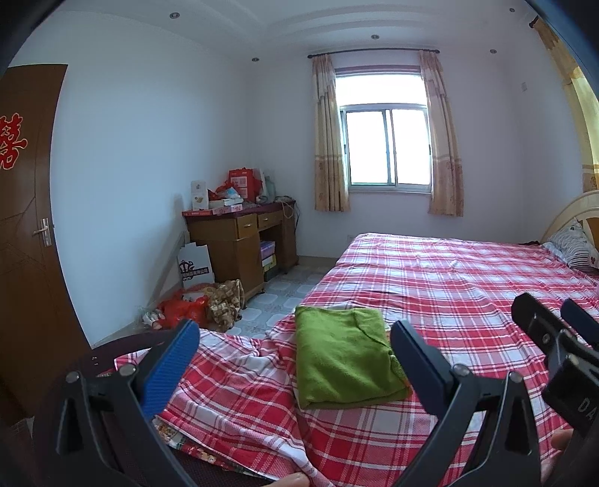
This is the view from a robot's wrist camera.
the spot at pixel column 235, row 114 camera depth (cm):
225
point-to-point distance the spot at pixel column 319, row 191–the spot at pixel column 235, row 114 (cm):
135
depth at the spot at pixel column 319, row 191 (cm):
237
the spot at pixel column 471, row 360 depth (from camera) (cm):
34
d(the spot at pixel column 245, row 171, the spot at pixel column 255, row 234) (cm):
76
the spot at pixel column 245, row 171 camera range (cm):
219
depth reading for the spot at pixel column 255, row 234 (cm):
188
